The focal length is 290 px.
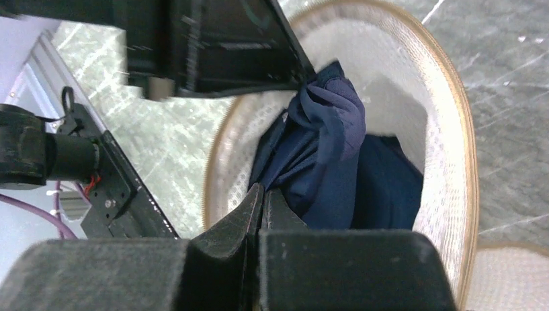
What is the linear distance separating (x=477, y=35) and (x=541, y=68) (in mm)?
51

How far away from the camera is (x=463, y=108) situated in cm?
10.9

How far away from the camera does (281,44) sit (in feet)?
0.491

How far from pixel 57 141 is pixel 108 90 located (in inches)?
4.28

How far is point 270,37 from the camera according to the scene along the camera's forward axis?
0.472ft

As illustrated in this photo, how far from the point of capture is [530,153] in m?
0.210

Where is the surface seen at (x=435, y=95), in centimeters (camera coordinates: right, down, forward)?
(6.6, -2.5, 11.8)

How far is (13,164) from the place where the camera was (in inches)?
12.03

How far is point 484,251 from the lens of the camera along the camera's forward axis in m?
0.210

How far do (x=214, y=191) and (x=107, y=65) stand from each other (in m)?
0.384

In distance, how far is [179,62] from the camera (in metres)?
0.115

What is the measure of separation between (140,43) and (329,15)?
0.095 m

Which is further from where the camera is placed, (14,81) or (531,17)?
(14,81)

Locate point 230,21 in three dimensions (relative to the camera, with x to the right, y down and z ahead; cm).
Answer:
(-2.0, -6.0, 13.0)

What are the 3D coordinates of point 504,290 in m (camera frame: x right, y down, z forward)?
(0.162, 0.095, 0.201)

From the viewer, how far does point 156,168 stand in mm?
376

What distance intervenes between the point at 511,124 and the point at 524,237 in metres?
0.084

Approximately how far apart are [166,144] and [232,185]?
233mm

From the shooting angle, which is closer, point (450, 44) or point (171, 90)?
point (171, 90)

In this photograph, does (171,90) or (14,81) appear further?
(14,81)

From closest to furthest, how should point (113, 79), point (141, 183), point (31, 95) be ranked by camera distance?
point (141, 183) < point (113, 79) < point (31, 95)

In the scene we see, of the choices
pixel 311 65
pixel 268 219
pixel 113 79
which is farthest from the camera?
pixel 113 79

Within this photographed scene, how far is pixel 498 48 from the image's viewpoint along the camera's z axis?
22.6cm
